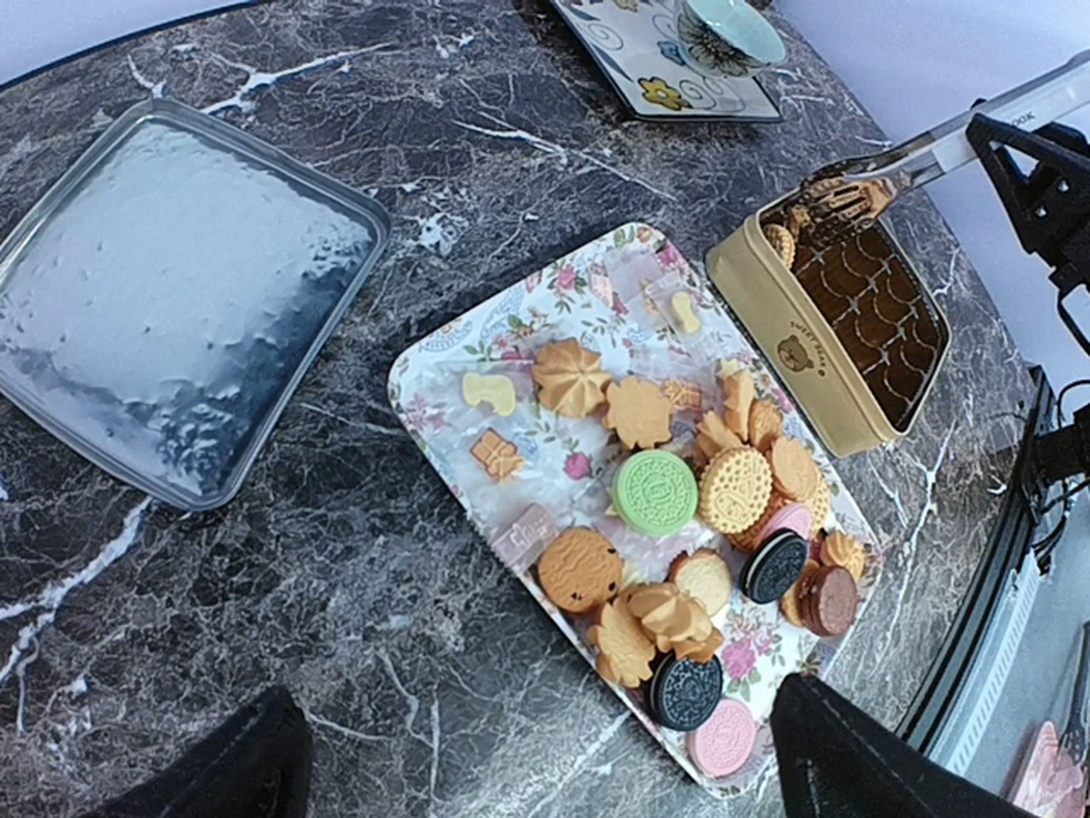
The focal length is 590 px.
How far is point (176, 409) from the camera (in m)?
0.23
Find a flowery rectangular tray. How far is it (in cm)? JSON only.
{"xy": [603, 297], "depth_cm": 33.9}
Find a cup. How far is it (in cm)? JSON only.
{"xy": [728, 41], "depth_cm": 40.0}
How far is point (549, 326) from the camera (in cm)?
31.9
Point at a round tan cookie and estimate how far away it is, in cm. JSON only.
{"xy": [736, 484], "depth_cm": 29.0}
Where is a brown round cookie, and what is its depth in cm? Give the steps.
Pixel: (581, 566)
Opposite edges: (552, 542), (609, 599)
Size in the image = √((609 - 552)² + (599 - 542)²) = 81 px
Real size ≈ 3.8 cm
Distance from the camera = focal length × real size / size in the image = 590 × 3.8 / 81 = 27.7 cm
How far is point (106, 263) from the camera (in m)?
0.23
